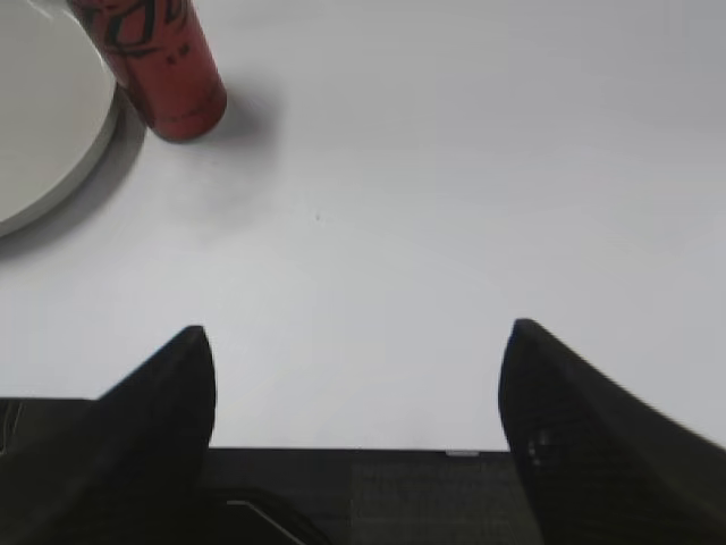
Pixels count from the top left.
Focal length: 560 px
<question>Are the gripper fingertips closer than 11 cm to the can?</question>
<answer>no</answer>
